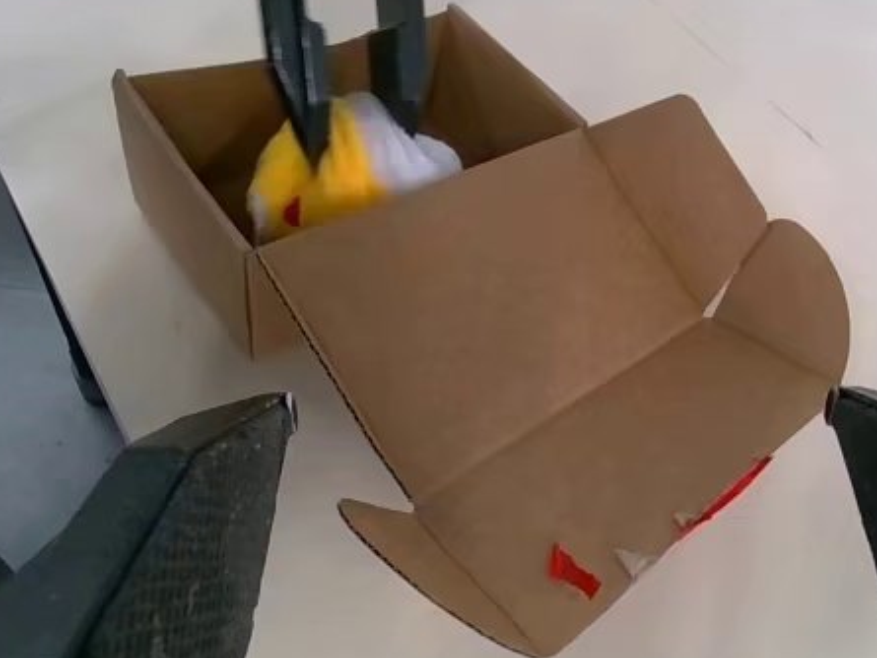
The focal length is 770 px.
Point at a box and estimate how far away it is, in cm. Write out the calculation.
Location: (507, 322)
Endpoints: (410, 198), (711, 512)
Span in the image = sqrt((711 - 410)^2 + (512 - 198)^2) = 435 px
Physical span: about 14.5 cm
Distance = focal length * physical span / span in the image = 770 * 14.5 / 435 = 25.7 cm
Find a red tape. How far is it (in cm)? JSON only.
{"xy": [564, 568], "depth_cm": 23.3}
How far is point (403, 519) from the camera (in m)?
0.232
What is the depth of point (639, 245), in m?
0.310
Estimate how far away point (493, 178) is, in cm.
28.1
